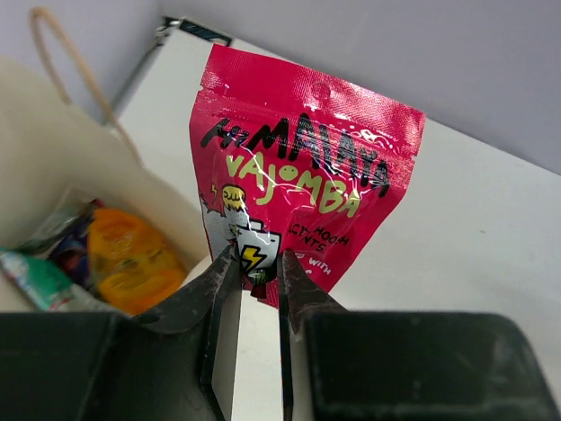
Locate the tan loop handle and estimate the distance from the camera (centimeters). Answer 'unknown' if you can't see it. (78, 68), 50 cm
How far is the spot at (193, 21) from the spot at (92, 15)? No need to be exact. 27 cm
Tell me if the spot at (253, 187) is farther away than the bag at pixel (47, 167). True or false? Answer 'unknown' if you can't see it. false
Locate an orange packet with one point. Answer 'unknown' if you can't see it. (129, 257)
